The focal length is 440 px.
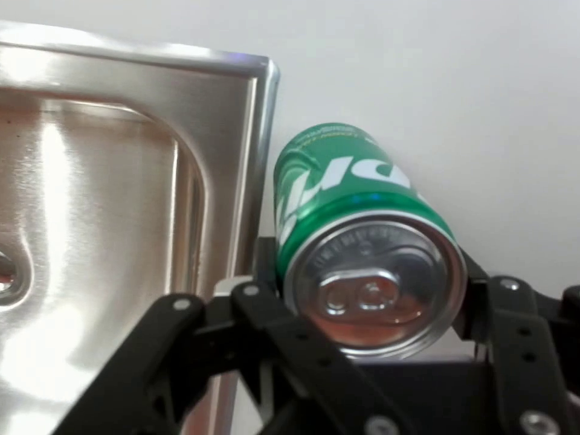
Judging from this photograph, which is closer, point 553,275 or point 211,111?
point 211,111

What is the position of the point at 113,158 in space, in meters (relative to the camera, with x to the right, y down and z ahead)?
(-0.141, -0.047, 0.348)

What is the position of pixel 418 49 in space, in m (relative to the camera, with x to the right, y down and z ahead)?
(0.079, -0.103, 0.275)

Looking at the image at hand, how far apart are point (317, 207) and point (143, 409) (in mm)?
77

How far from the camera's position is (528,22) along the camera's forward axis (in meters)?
0.267

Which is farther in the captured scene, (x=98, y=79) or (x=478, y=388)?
(x=98, y=79)

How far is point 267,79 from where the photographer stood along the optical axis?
8.93 inches

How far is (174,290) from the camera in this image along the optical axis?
0.380 metres

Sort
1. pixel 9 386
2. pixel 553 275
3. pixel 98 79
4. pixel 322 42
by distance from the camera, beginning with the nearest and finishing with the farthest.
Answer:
pixel 98 79 → pixel 322 42 → pixel 553 275 → pixel 9 386

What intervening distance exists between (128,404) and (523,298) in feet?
0.333

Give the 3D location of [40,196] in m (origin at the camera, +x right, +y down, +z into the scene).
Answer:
(-0.207, -0.018, 0.359)

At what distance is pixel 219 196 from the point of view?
0.807 feet

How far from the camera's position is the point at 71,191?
357 millimetres

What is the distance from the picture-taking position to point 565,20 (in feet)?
0.873

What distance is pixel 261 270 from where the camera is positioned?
139 mm

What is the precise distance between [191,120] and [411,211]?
14.1 centimetres

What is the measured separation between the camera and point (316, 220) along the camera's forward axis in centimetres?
13.4

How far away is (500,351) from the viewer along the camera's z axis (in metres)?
0.092

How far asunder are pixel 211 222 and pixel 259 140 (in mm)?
55

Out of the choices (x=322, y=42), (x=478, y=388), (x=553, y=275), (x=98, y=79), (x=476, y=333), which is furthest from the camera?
(x=553, y=275)

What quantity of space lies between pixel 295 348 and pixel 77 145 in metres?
0.315

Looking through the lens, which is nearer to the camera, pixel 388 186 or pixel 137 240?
pixel 388 186

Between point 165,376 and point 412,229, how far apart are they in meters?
0.079
